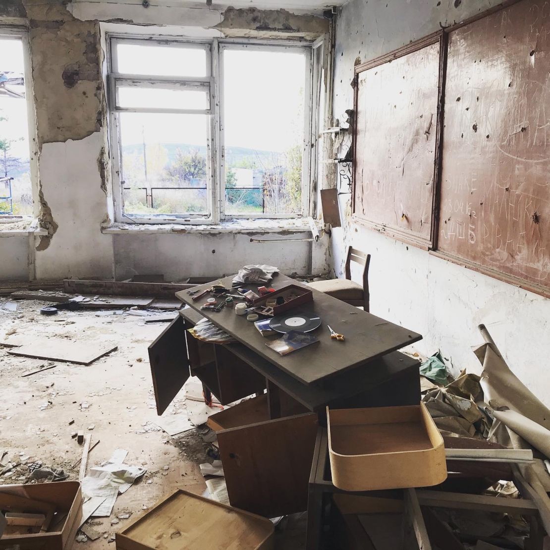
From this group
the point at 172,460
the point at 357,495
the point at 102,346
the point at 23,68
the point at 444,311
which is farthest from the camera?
the point at 23,68

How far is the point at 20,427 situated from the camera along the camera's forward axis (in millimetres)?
2676

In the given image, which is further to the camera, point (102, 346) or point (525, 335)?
point (102, 346)

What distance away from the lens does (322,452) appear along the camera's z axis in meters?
1.56

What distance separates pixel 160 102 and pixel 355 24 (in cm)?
218

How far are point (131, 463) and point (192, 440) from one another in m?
0.33

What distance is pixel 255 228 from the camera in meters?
5.43

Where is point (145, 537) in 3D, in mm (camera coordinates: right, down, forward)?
(-462, 935, 1760)

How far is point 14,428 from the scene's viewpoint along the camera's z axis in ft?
8.74

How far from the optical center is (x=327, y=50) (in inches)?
201

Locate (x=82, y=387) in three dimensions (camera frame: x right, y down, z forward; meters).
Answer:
(-1.23, 0.72, 3.16)

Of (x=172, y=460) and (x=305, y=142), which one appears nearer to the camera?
(x=172, y=460)

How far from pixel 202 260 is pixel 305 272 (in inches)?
46.1

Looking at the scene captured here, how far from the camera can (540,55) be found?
86.1 inches

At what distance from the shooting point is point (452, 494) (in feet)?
4.66

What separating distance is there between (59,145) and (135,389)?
312cm

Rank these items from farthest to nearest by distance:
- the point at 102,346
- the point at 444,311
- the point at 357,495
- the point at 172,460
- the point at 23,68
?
the point at 23,68 > the point at 102,346 > the point at 444,311 > the point at 172,460 > the point at 357,495

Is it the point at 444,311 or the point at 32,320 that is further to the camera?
the point at 32,320

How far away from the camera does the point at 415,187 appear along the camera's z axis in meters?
3.39

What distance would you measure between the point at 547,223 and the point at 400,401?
3.38 feet

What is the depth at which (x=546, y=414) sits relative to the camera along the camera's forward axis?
6.20ft

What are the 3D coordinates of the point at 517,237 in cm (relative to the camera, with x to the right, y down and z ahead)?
(118, -18, 241)

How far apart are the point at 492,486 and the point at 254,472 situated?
3.29 feet
